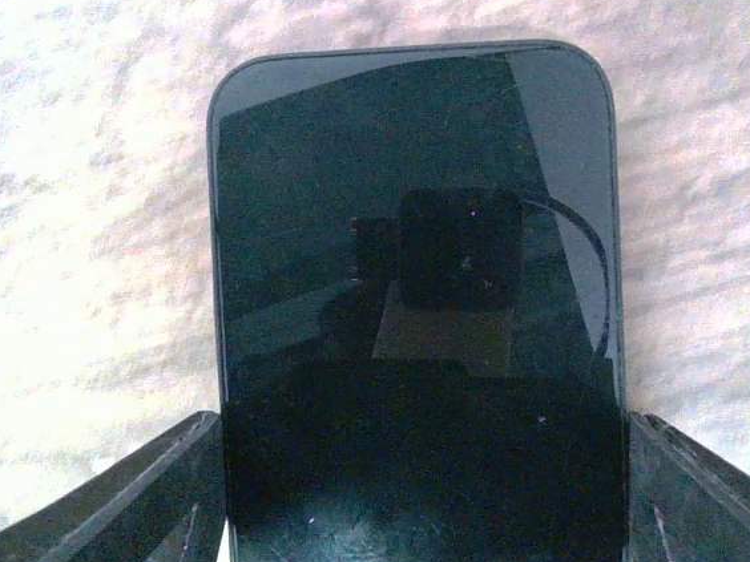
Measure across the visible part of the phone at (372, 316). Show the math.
True size ≈ 6.9 cm
Edge pixels: (217, 323), (619, 306)
Size in the image = √((619 - 217)² + (323 - 306)²) = 402 px
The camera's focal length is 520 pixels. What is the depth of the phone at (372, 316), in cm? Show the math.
Distance from the camera = focal length · true size / size in the image = 520 · 6.9 / 402 = 8.9 cm
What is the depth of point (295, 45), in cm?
10.1
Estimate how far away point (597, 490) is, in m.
0.09
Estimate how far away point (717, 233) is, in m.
0.09
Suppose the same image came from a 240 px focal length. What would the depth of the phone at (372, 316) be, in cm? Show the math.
Distance from the camera = focal length · true size / size in the image = 240 · 6.9 / 402 = 4.1 cm
